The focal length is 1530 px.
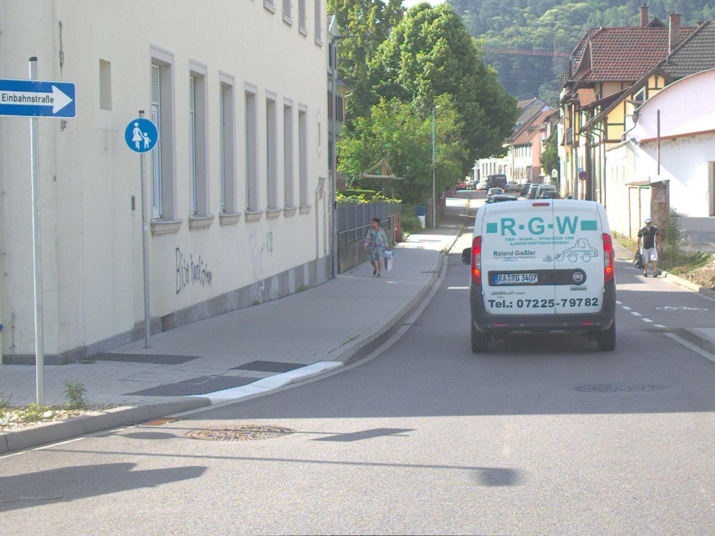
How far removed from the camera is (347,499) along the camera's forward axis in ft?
28.2

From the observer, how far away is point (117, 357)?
55.1ft

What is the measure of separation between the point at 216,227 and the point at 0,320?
25.0 feet

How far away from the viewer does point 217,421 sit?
1206 centimetres

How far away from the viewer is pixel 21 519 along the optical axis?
26.5 feet

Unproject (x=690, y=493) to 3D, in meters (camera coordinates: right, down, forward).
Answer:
(1.83, 1.23, 8.38)

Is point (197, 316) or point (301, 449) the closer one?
point (301, 449)

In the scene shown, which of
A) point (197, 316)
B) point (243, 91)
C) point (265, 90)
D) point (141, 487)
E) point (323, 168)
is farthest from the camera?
point (323, 168)

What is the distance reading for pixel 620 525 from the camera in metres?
7.64

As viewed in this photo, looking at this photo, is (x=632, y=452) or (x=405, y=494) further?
(x=632, y=452)

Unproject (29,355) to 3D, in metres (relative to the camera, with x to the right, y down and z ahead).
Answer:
(-3.43, 0.91, 16.06)

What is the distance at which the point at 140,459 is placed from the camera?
10.1 meters

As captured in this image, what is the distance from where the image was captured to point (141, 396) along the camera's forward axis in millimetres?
13562

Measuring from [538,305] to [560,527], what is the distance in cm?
1025

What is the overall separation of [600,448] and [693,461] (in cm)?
82

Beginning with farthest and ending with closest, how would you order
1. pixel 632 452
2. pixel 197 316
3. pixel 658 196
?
pixel 658 196, pixel 197 316, pixel 632 452

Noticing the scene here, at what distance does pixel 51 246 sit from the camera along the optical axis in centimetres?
1602

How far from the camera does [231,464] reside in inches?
387

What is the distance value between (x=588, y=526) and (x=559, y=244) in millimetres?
10307

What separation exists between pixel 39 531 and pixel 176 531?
0.72 metres

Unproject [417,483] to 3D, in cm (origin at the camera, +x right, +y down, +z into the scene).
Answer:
(35, 126, 898)

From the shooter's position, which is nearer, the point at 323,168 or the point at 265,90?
the point at 265,90

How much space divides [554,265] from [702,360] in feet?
6.51
